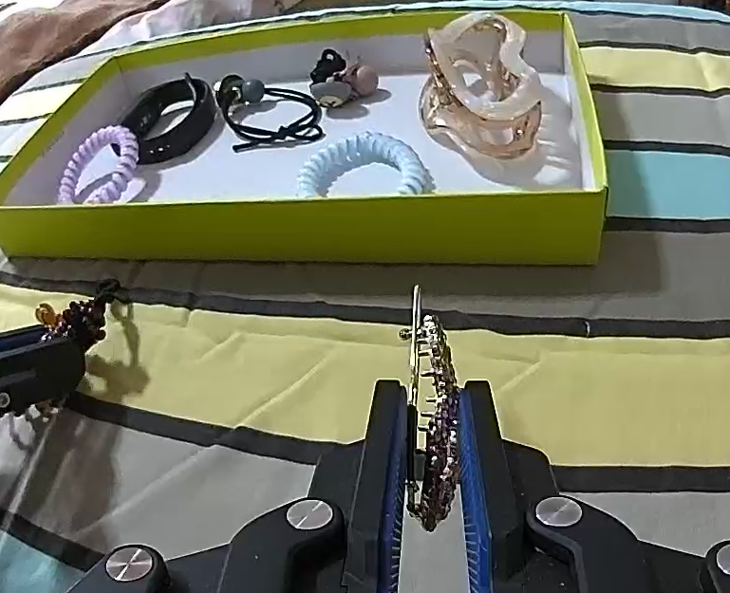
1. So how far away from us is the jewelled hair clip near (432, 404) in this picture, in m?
Approximately 0.125 meters.
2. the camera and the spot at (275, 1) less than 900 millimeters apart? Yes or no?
Yes
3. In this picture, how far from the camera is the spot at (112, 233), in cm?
Looks like 22.5 centimeters.
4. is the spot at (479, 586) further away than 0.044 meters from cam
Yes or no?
Yes
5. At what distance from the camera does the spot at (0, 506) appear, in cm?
About 16.8 centimeters.
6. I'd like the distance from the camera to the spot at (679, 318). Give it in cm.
The camera is 17.0 centimeters from the spot at (679, 318).
